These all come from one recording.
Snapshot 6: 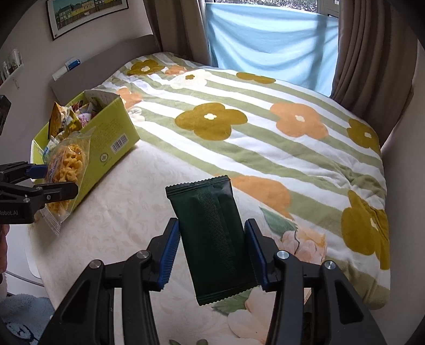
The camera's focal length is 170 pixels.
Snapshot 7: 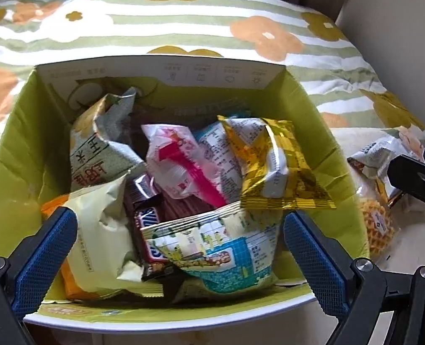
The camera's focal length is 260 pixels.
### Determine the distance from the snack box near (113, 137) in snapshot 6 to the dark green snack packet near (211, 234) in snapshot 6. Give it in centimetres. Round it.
27 cm

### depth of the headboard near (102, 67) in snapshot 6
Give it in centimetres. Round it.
89 cm

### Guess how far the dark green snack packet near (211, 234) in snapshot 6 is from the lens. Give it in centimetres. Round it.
11 cm

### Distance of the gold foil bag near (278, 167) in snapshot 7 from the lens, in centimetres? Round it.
19 cm

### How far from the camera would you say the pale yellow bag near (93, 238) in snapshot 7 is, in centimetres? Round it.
19 cm

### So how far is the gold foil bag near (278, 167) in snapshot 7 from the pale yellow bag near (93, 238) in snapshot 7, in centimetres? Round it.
15 cm

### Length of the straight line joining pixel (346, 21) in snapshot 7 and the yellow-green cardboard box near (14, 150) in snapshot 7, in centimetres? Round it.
151 cm

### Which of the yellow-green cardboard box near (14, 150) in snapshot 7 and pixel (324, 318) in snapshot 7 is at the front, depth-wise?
The yellow-green cardboard box near (14, 150) in snapshot 7

